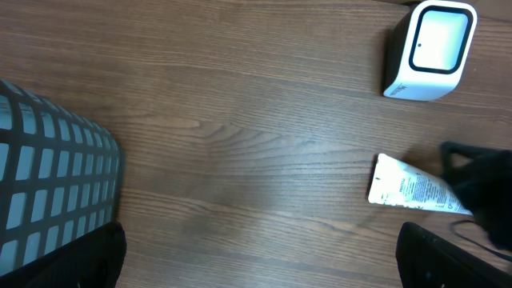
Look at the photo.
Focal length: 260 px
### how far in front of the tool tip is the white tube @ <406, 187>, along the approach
268 millimeters along the approach axis.

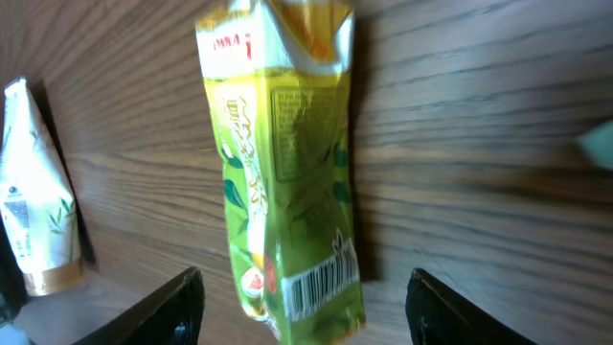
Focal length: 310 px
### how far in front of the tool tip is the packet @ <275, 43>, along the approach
32 millimeters along the approach axis.

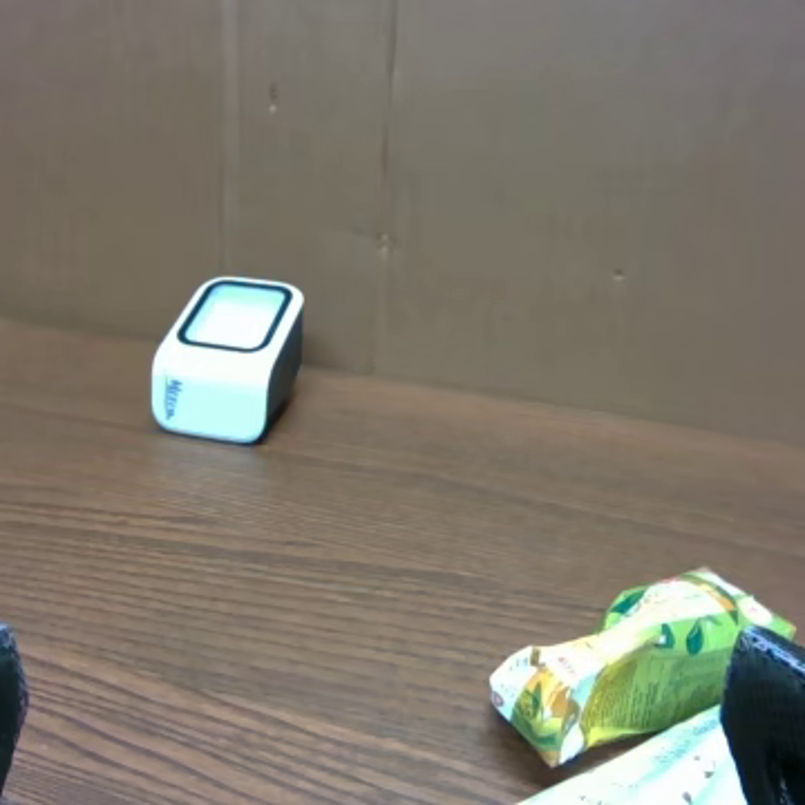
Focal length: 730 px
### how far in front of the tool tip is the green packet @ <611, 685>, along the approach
145 millimeters along the approach axis.

